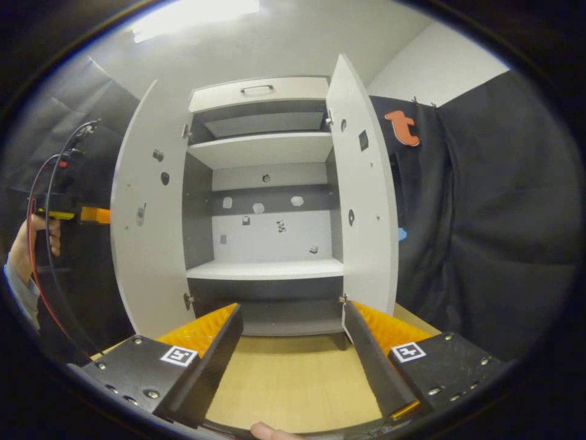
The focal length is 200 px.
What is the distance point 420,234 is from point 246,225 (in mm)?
855

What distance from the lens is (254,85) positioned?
537mm

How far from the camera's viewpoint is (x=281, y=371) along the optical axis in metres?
0.428

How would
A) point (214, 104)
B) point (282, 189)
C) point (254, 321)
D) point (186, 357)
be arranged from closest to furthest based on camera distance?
point (186, 357)
point (214, 104)
point (254, 321)
point (282, 189)

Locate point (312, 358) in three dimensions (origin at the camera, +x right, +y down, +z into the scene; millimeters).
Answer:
(67, 518, 494)

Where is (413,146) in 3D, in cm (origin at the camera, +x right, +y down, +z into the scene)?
(65.6, -45.6, 85.3)

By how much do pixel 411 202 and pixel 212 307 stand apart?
1.081 meters

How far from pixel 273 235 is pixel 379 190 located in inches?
23.95

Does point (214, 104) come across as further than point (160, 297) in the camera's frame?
Yes

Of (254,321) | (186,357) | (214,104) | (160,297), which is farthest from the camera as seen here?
(254,321)

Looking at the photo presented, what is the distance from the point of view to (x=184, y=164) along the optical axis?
0.555 meters

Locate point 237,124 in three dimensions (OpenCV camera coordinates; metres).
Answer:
(-0.223, -0.439, 0.688)

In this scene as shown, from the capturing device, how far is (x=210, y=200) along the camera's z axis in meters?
0.798

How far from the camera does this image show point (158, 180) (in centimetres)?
42.9

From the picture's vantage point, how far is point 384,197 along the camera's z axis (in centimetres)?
27.0

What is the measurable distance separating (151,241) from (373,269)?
20.07 inches

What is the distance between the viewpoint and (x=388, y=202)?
0.863ft

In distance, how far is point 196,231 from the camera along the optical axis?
664 mm

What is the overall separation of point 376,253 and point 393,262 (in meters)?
0.053

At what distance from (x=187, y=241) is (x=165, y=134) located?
403 millimetres

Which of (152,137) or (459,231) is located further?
(459,231)

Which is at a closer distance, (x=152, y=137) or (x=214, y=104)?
(x=152, y=137)

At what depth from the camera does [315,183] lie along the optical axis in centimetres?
83.9
